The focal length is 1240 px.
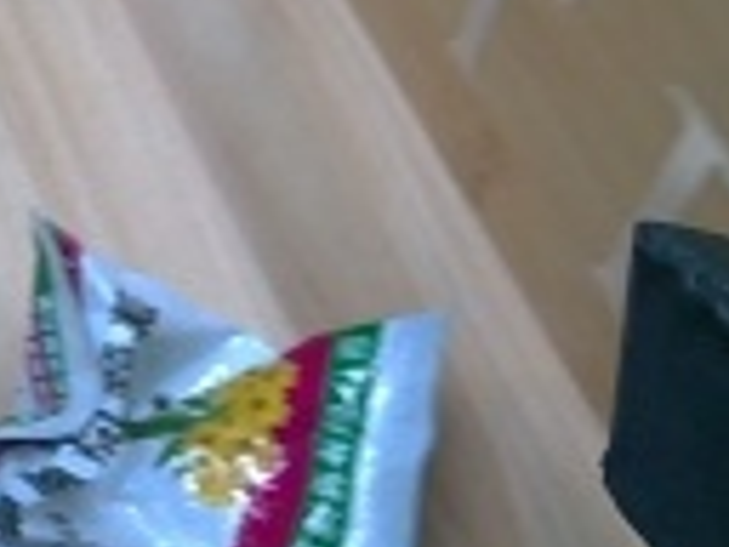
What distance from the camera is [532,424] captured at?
0.185 metres

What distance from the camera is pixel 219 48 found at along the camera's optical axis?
0.215 metres

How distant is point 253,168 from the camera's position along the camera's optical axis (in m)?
0.202

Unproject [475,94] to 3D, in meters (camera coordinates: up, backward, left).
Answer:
(0.028, -0.195, -0.016)

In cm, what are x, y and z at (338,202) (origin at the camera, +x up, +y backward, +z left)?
(1.2, -20.1, 0.5)

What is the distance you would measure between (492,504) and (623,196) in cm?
4.6

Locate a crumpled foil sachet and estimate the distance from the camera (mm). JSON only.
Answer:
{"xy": [190, 527], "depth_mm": 153}

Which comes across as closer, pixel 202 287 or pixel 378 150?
pixel 202 287

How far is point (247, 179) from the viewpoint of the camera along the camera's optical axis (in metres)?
0.200

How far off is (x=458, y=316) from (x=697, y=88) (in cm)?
5.7

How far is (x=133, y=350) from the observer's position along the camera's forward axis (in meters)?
0.156

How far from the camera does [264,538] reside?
0.154m

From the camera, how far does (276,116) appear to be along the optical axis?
8.21 inches

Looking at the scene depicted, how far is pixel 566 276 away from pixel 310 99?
0.055 metres

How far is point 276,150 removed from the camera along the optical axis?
20.4 cm

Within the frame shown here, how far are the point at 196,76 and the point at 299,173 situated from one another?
0.026 metres
